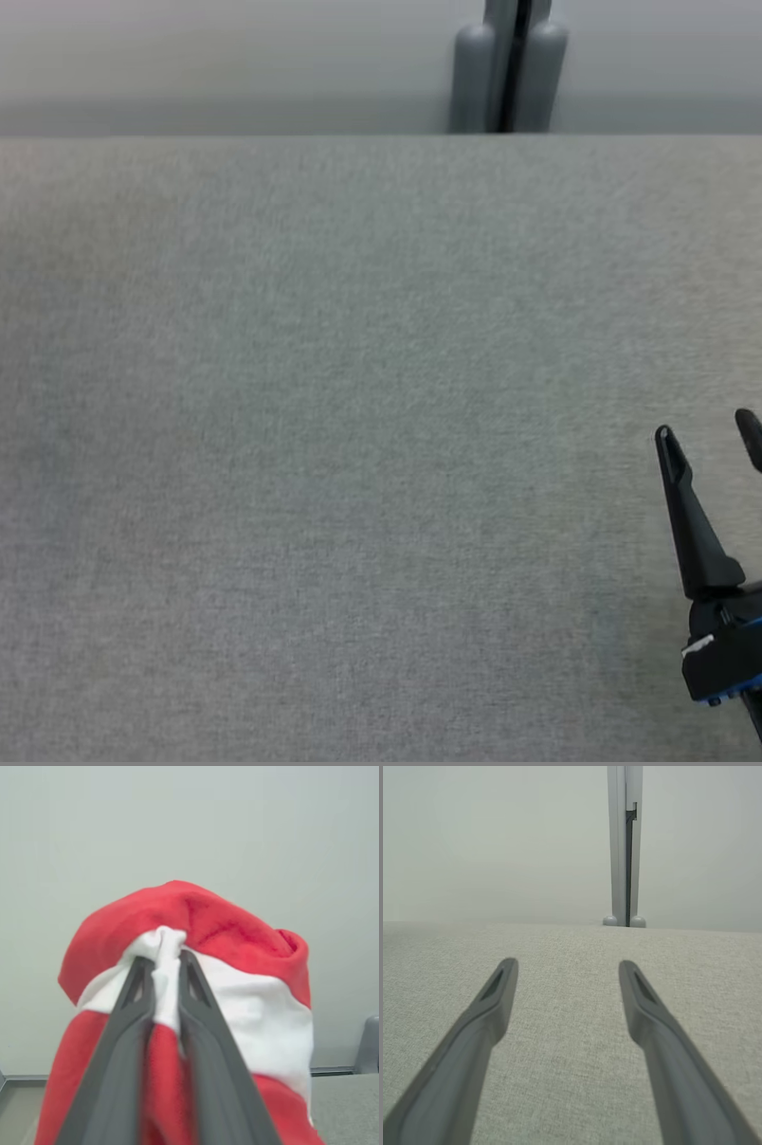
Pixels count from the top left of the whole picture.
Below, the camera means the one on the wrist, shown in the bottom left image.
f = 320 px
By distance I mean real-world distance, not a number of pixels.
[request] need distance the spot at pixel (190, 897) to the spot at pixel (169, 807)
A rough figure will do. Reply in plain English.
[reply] Close to 0.43 m.
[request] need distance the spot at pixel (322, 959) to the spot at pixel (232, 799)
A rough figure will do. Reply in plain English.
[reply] Close to 0.35 m.
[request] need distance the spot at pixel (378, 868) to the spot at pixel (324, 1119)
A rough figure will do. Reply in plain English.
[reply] Close to 0.40 m.
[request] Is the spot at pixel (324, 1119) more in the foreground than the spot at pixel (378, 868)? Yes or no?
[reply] Yes.
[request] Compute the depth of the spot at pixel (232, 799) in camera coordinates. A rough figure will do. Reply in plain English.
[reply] Depth: 0.48 m.
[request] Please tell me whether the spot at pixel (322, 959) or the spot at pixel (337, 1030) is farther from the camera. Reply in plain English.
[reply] The spot at pixel (337, 1030) is further.
